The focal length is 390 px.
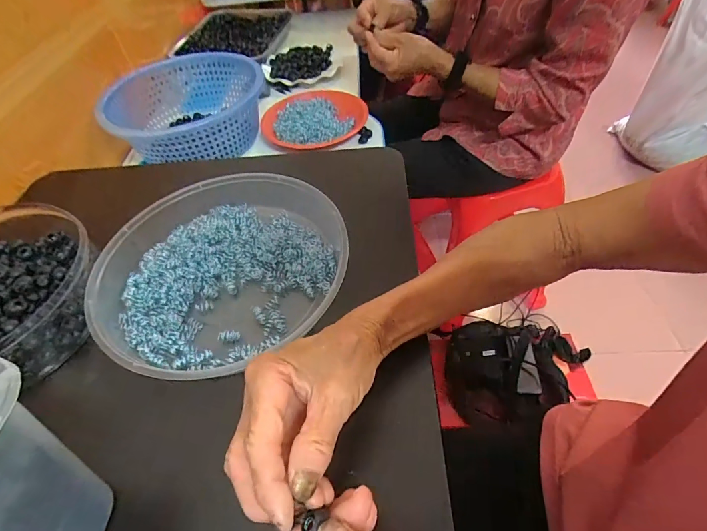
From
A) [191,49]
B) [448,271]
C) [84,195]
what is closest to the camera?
[448,271]

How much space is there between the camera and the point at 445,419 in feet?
2.750

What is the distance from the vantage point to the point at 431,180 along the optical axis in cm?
80.8

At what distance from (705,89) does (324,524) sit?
168.5 centimetres

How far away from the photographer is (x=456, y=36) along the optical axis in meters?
0.741

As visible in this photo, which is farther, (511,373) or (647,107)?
(647,107)

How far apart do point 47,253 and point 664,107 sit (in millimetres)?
1740

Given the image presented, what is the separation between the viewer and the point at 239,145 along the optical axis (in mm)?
687

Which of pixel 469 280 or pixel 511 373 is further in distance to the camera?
pixel 511 373

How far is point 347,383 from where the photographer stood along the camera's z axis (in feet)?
0.752

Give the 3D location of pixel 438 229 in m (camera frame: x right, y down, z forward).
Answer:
(0.302, -0.129, 1.383)

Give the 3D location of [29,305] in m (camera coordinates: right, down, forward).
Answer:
(-0.294, 0.036, 0.353)

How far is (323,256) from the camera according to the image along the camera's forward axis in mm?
377

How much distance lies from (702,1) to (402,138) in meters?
0.913

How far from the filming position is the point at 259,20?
113.1cm

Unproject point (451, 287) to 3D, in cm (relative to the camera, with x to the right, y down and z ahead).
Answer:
(7.8, 1.7, 31.1)

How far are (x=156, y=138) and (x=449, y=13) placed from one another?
669 mm

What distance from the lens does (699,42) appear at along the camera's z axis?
1147 millimetres

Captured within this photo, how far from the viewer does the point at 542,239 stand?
337mm

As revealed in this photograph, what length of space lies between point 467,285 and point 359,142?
461 millimetres

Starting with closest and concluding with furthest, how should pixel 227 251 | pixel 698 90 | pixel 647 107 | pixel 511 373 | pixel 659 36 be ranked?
pixel 227 251 → pixel 511 373 → pixel 698 90 → pixel 647 107 → pixel 659 36

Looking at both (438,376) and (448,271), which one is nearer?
(448,271)

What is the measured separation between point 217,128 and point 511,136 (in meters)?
0.521
